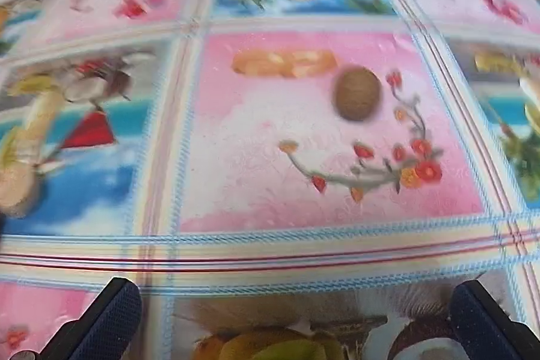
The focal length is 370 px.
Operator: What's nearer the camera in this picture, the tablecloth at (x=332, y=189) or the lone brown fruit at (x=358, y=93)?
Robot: tablecloth
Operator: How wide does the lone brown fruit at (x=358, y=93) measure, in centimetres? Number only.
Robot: 2.5
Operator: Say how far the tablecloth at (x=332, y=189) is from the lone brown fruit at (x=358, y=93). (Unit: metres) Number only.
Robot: 0.059
